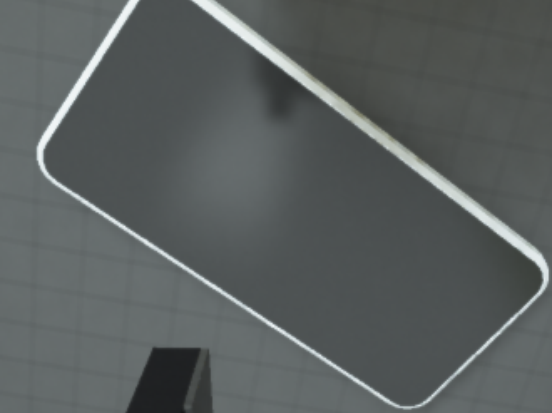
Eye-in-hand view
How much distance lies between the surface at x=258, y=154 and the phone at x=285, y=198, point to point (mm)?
My estimate is 15 millimetres.
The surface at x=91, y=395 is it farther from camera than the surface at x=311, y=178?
Yes
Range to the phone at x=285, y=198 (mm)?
213 millimetres, roughly.
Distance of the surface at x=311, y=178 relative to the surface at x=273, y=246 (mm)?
It's about 24 millimetres.
